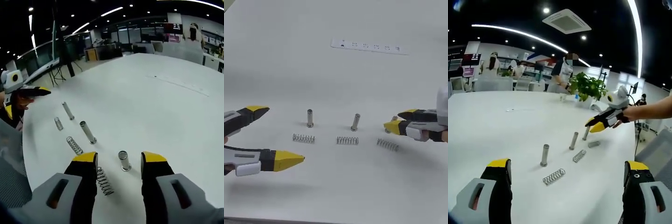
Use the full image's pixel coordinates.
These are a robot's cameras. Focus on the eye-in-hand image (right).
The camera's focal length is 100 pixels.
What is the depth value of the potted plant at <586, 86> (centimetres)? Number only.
85.5
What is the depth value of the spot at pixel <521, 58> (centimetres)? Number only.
436.2
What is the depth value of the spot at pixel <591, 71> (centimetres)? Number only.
506.9
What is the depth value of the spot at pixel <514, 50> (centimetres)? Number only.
395.8
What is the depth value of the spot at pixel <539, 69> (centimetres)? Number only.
383.3
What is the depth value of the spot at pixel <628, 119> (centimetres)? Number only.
30.5
